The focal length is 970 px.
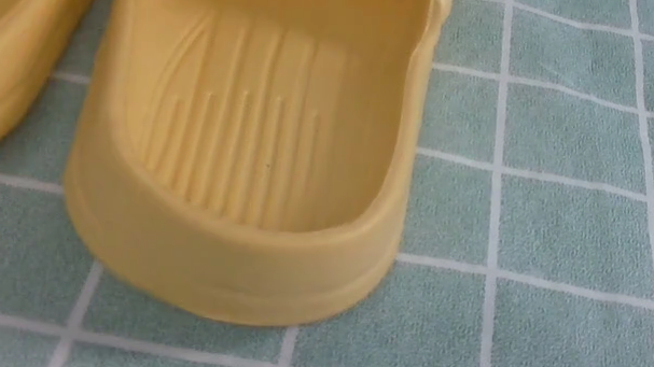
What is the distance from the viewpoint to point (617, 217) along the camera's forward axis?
273mm

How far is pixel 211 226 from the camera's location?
0.699ft

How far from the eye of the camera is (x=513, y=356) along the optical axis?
0.781ft

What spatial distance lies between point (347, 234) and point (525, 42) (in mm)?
131

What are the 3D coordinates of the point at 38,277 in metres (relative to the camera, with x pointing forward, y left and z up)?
(0.238, 0.066, -0.022)

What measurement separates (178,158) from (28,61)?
0.150 feet

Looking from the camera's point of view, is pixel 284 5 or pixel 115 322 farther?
pixel 284 5

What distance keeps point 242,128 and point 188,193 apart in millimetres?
27

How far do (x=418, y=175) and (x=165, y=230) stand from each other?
85 millimetres

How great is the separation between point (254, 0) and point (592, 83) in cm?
11.2

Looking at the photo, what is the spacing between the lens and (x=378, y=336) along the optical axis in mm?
238

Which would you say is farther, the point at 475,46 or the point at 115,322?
the point at 475,46

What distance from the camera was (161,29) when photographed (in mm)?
276

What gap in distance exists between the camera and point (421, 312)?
244 mm

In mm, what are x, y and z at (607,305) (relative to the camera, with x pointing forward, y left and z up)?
(252, -74, -33)

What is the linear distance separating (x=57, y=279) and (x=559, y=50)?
176mm

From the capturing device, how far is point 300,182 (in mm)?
250

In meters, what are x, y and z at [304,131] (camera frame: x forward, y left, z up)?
(0.261, 0.006, 0.014)

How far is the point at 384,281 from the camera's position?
0.816ft

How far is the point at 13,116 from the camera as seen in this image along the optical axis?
25.5cm
